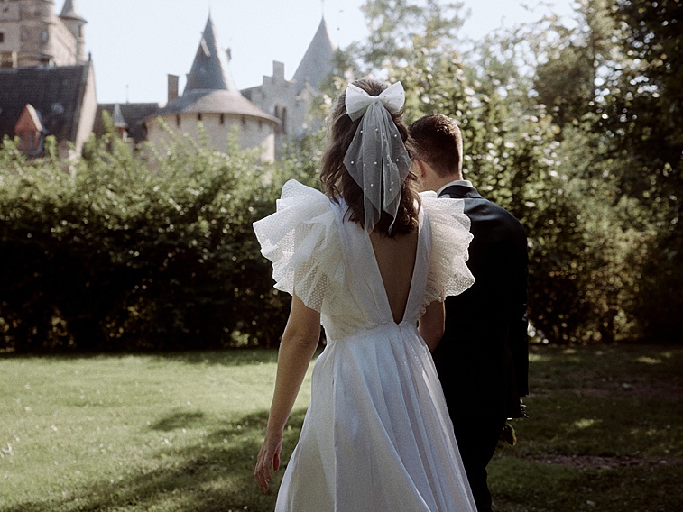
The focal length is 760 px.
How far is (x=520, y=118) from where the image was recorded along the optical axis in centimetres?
1749

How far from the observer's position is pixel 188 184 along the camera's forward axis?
17.1 metres

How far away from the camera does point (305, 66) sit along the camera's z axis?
166 ft

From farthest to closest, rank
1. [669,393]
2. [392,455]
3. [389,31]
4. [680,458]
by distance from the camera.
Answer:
[389,31] → [669,393] → [680,458] → [392,455]

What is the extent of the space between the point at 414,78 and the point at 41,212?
8.37 metres

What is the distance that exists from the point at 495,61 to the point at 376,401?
27.8 metres

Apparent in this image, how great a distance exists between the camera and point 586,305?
1836 centimetres

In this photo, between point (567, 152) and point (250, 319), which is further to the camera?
point (567, 152)

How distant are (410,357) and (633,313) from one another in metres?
17.4

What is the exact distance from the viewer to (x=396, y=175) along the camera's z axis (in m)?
2.93

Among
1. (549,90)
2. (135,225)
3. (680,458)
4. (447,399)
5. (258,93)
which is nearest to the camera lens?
(447,399)

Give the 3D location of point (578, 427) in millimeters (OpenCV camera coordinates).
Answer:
(2464, 1785, 7904)

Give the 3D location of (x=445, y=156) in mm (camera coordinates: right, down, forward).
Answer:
(512, -492, 3753)

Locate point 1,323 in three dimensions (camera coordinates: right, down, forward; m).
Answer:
(-7.24, 1.43, 16.13)

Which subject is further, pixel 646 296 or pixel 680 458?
pixel 646 296

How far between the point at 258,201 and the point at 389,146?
1443cm

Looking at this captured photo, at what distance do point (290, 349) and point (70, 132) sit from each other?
41.7 metres

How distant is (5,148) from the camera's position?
17350mm

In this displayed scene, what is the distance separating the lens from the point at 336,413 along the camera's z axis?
2.79m

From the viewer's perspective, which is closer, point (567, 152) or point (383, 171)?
point (383, 171)

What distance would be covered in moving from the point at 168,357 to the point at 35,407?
5511 mm

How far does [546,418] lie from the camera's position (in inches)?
330

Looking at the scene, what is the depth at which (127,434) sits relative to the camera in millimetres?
7430
